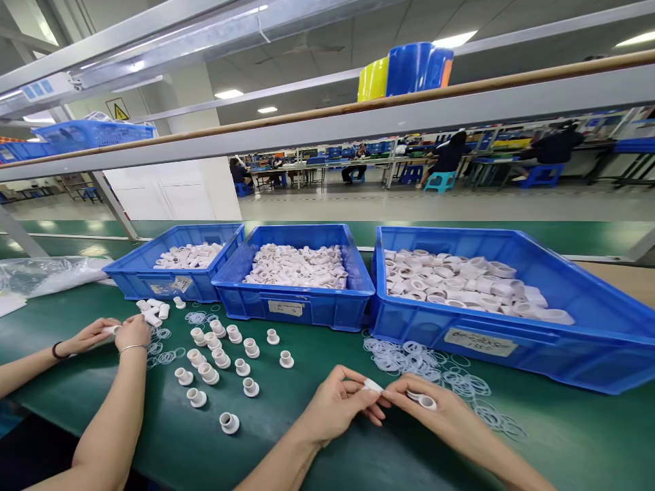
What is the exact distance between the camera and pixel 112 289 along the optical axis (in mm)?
630

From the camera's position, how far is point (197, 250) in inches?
32.74

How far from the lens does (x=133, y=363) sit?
33.2 centimetres

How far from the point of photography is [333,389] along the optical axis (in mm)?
359

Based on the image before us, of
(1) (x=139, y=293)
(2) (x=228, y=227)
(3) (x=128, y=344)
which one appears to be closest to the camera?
(3) (x=128, y=344)

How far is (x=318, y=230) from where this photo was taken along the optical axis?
0.882 meters

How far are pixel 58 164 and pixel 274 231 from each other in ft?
2.352

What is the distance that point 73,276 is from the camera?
1.850ft

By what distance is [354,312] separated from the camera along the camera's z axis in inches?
20.66

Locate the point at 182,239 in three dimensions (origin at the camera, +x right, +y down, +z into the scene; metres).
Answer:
(-0.678, -0.040, 0.878)

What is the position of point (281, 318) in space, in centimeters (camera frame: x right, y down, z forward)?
(-11.5, 25.0, 54.6)

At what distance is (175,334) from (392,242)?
0.807 metres

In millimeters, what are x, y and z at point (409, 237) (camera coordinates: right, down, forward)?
(264, -40, 877)

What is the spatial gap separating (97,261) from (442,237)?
1.307 metres

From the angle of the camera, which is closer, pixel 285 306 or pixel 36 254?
pixel 285 306

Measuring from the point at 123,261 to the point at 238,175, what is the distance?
543.0 centimetres

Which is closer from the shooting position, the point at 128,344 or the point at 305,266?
the point at 128,344

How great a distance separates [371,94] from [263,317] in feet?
2.074

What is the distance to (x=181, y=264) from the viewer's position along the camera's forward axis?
29.57 inches

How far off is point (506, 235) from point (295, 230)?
627mm

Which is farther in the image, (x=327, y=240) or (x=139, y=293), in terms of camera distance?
(x=327, y=240)

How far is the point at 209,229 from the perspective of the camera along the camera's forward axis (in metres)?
0.883

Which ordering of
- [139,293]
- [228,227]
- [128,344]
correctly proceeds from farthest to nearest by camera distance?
[228,227], [139,293], [128,344]
